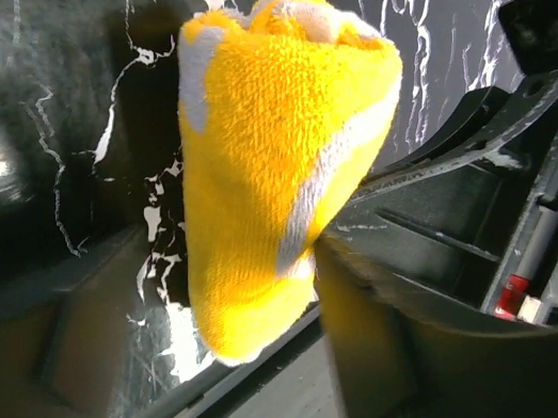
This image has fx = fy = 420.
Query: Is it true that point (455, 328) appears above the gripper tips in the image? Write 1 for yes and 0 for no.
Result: 0
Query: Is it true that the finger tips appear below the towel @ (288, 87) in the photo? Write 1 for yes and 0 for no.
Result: 1
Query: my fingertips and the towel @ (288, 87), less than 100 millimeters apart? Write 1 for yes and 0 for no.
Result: 1
